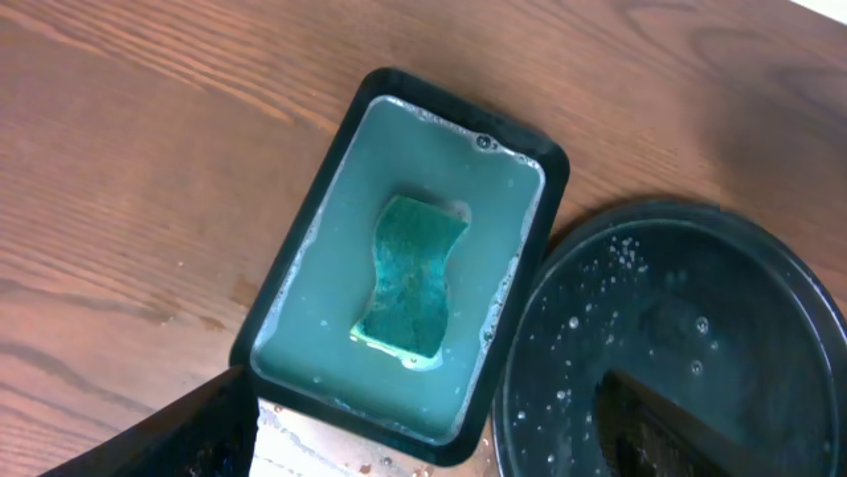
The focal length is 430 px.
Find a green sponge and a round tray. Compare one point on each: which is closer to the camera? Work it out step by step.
Green sponge: pixel (401, 326), depth ≈ 32.7 cm
Round tray: pixel (678, 300), depth ≈ 39.7 cm
Depths: 32.7 < 39.7
Closer to the camera: green sponge
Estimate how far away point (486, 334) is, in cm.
36.2
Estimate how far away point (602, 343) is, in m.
0.378
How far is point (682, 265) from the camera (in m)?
0.404
